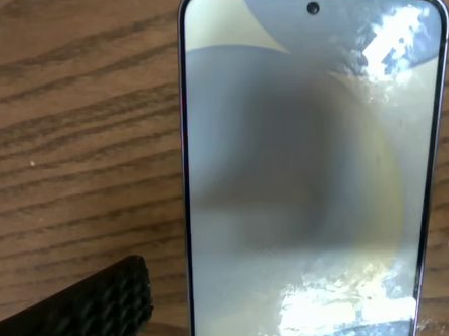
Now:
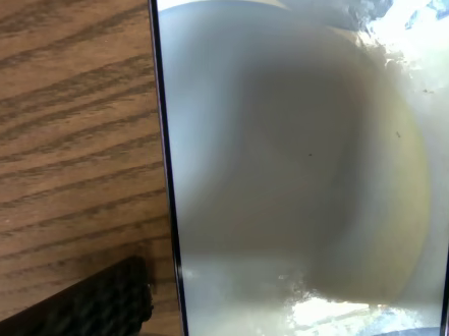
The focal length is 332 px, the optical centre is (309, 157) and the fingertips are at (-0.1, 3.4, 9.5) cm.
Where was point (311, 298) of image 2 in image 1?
[302, 293]
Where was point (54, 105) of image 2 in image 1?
[90, 122]
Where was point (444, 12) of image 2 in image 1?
[416, 62]
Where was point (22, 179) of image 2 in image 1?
[57, 184]
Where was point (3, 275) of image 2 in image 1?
[32, 267]
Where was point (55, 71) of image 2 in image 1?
[93, 94]
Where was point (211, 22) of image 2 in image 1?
[228, 61]
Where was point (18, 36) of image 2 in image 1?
[65, 64]
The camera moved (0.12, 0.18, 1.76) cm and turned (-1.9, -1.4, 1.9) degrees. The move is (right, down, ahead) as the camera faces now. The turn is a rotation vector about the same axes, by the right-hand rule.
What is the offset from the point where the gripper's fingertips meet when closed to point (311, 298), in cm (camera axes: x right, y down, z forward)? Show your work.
Match in image 1: (302, 293)
Lens distortion: small
With the camera's turn undone = (302, 293) rotated by (1.9, 1.4, -1.9) degrees = (314, 280)
Shift in y = 280 − 298 = -18 px
Pixels from centre = 280 − 157 = 123 px
Depth = (focal length × move down − pixels from centre × move ahead) ÷ shift = (332 × 0.18 − 123 × 1.76) ÷ (-18) = (59.76 − 216.48) ÷ (-18) = -156.72 ÷ (-18) = 8.7 cm
Right of the camera = (x − centre x) × depth ÷ focal length = (311 − 309) × 8.7 ÷ 332 = 0.1 cm
Down from the camera = (y − centre y) × depth ÷ focal length = (298 − 157) × 8.7 ÷ 332 = 3.7 cm
From the fingertips = (right, down, depth) − fingertips = (0.1, 3.7, 8.7) − (-0.1, 3.4, 9.5) = (0.2, 0.3, -0.8) cm
Between the fingers? yes
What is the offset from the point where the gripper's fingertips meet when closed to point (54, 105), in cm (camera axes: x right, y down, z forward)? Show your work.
Match in image 1: (90, 122)
Lens distortion: small
With the camera's turn undone = (90, 122) rotated by (1.9, 1.4, -1.9) degrees = (99, 119)
Shift in x = 99 − 54 = 45 px
Pixels from centre = 99 − 309 = -210 px
Depth = (focal length × move right − pixels from centre × move ahead) ÷ shift = (332 × 0.12 − (-210) × 1.76) ÷ 45 = (39.84 − (-369.6)) ÷ 45 = 409.44 ÷ 45 = 9.1 cm
Right of the camera = (x − centre x) × depth ÷ focal length = (54 − 309) × 9.1 ÷ 332 = -7.0 cm
Down from the camera = (y − centre y) × depth ÷ focal length = (105 − 157) × 9.1 ÷ 332 = -1.4 cm
From the fingertips = (right, down, depth) − fingertips = (-7.0, -1.4, 9.1) − (-0.1, 3.4, 9.5) = (-6.9, -4.8, -0.4) cm
Between the fingers? no
